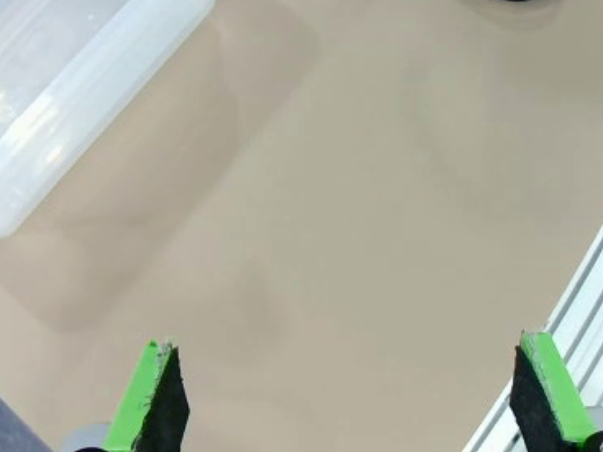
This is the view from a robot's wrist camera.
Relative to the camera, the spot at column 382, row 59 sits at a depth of 19.5 in.
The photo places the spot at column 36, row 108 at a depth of 14.5 in.
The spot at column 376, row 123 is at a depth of 18.9 in.
